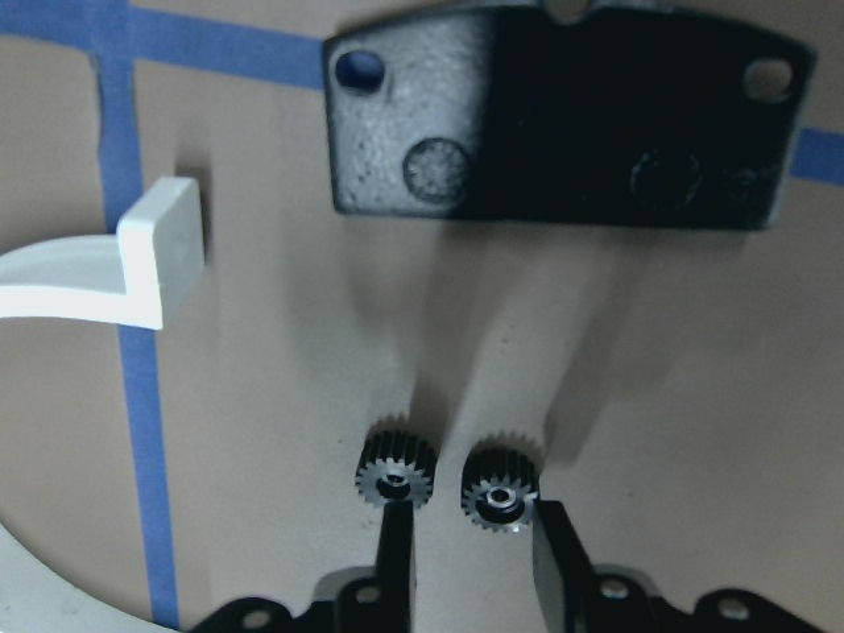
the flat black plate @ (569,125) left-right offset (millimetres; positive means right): +15
